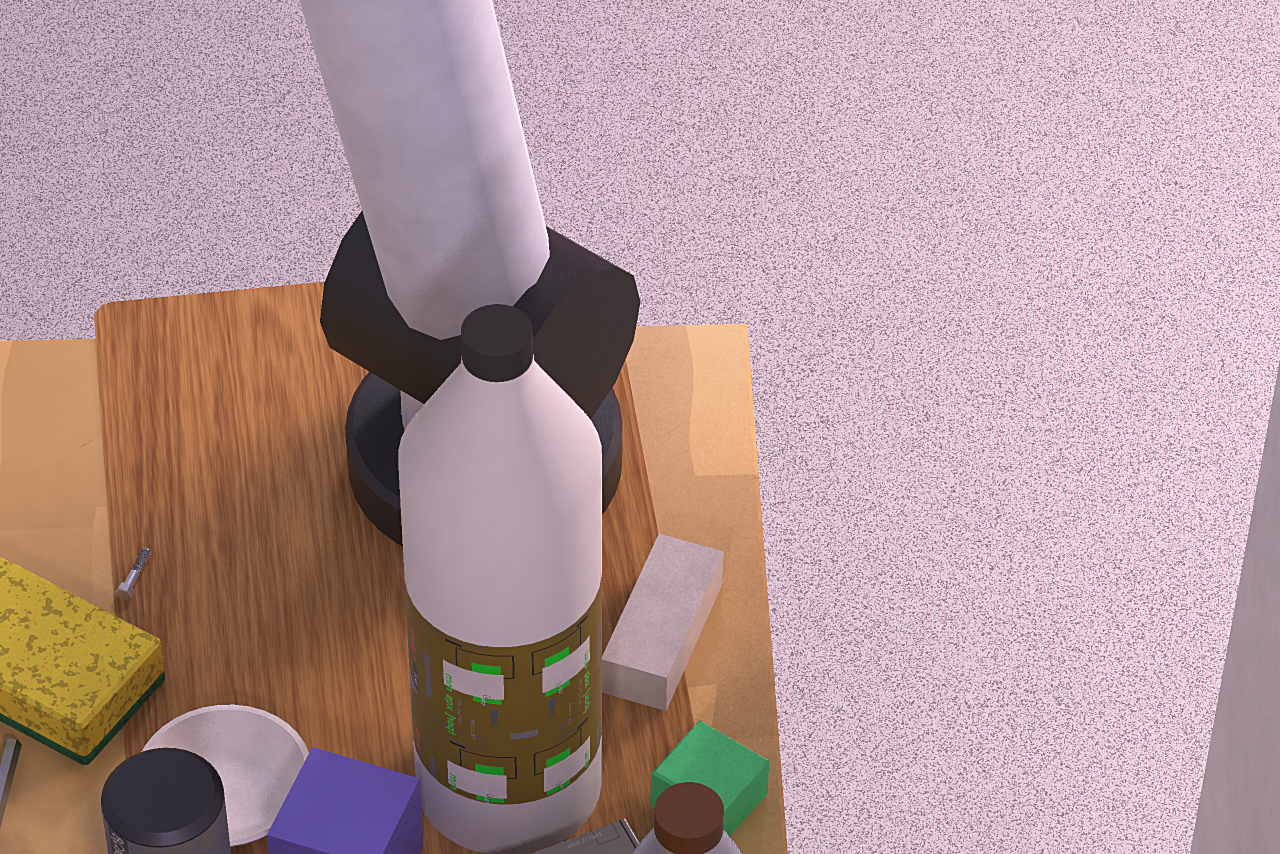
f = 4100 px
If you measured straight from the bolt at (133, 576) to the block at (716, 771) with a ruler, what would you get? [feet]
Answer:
About 1.0 feet.
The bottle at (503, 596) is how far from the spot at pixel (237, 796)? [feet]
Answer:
Around 0.7 feet.
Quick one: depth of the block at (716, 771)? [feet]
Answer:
6.3 feet from the camera.
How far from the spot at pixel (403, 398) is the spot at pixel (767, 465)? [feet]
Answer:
approx 3.4 feet
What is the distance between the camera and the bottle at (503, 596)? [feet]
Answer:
Roughly 5.8 feet.
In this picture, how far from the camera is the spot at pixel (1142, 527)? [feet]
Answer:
The depth is 9.8 feet.
